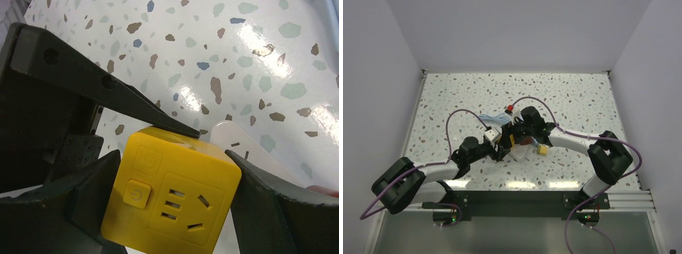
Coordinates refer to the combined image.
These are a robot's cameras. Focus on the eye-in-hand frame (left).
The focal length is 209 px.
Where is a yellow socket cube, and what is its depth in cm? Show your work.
Position in the image: (175, 198)
Endpoints: (115, 178), (227, 214)
Size in the image = √((227 - 115)² + (214 - 178)²) = 118 px
Actual size ≈ 5.3 cm
Depth = focal length · actual size / size in the image = 209 · 5.3 / 118 = 9.4 cm
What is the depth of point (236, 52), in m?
0.22
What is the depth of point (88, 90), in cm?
10.4
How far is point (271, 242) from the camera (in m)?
0.08
